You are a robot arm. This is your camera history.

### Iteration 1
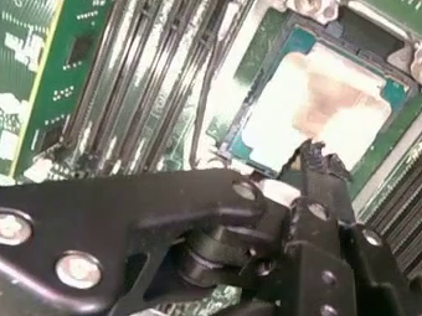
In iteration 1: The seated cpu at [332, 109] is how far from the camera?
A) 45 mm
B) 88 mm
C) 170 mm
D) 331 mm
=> C) 170 mm
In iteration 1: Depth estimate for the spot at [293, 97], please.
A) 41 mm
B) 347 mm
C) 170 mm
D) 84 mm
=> C) 170 mm

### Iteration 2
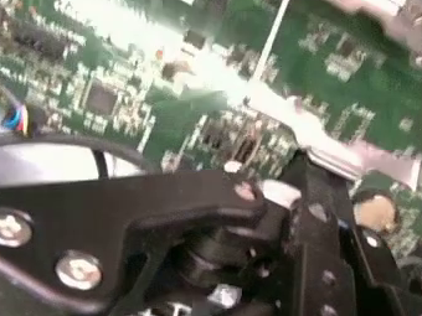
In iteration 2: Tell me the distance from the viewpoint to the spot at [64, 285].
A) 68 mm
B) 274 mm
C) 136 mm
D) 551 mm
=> A) 68 mm
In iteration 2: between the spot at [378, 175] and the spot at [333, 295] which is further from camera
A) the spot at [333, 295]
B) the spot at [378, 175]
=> B) the spot at [378, 175]
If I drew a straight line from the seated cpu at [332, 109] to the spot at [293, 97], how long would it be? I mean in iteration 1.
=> 14 mm
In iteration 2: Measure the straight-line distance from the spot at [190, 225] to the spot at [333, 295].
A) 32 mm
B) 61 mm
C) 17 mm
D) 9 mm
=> A) 32 mm
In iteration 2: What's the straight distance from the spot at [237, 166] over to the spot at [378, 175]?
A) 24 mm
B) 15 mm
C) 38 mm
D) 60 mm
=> D) 60 mm
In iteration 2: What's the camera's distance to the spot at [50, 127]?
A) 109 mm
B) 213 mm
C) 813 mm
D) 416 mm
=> B) 213 mm
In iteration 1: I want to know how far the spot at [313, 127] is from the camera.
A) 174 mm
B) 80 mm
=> A) 174 mm
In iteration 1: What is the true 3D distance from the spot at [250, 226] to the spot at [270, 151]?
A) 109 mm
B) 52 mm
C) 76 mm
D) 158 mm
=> C) 76 mm
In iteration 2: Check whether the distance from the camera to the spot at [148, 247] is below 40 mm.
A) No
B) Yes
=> A) No
